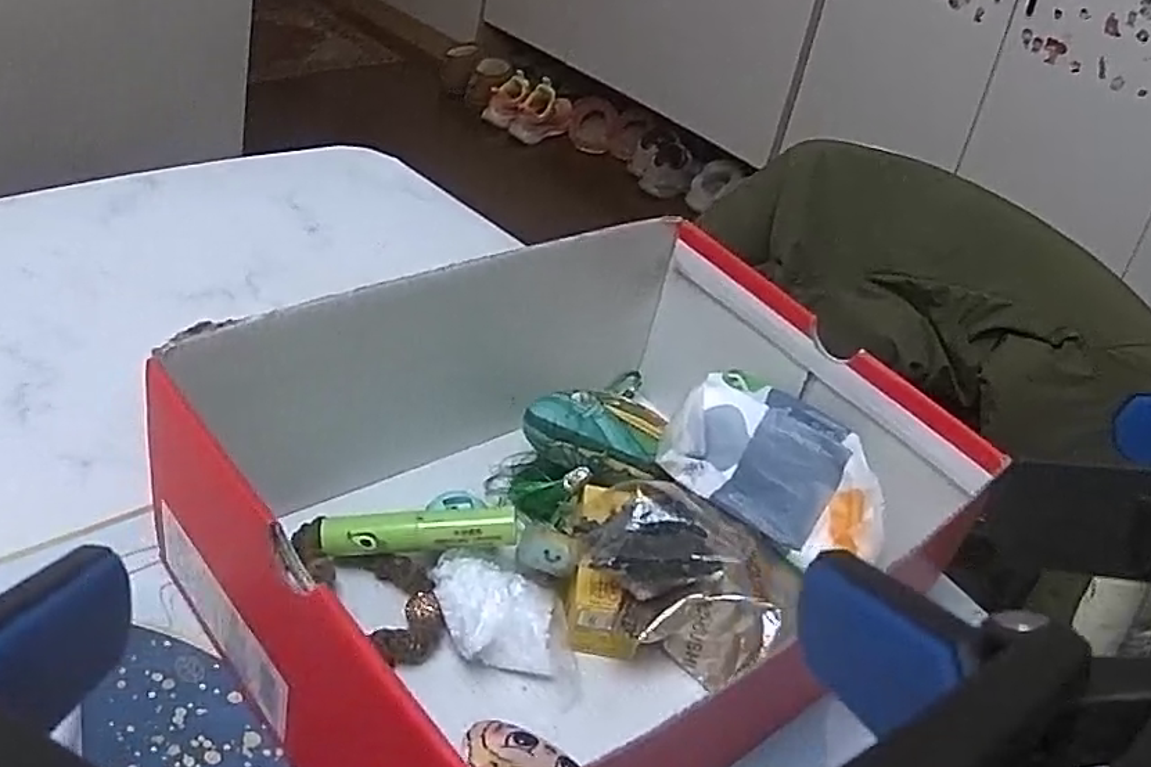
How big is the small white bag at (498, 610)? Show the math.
Real size ≈ 4.8 cm
Opposite edges: (484, 559), (515, 674)
Apparent size = √((515 - 484)² + (674 - 559)²) = 119 px
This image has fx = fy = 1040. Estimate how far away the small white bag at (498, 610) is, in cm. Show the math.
Depth = focal length · real size / apparent size = 1040 · 4.8 / 119 = 41.9 cm
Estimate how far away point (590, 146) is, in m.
2.583
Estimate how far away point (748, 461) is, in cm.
43.9
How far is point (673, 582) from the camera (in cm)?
38.7
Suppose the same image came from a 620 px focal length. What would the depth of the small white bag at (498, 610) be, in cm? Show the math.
Depth = focal length · real size / apparent size = 620 · 4.8 / 119 = 25.0 cm
